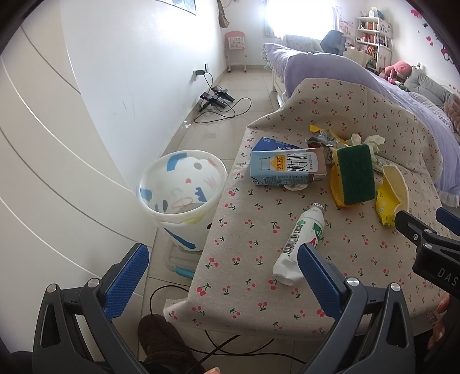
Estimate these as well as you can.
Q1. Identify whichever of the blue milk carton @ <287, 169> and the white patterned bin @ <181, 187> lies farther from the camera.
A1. The white patterned bin.

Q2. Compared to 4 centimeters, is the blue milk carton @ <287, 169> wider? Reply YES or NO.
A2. YES.

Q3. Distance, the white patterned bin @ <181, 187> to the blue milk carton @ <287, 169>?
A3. It comes to 323 millimeters.

